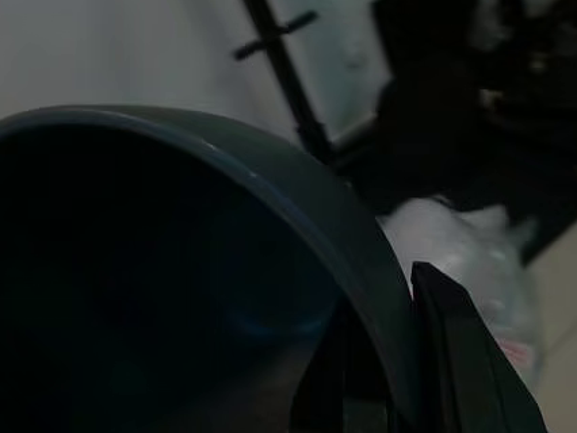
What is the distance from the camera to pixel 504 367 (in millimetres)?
75

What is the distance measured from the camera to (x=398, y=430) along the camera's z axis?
6.8cm

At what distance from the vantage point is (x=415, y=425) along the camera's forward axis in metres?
0.068

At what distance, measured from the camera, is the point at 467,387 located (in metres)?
0.068

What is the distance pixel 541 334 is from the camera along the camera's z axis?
94.1cm
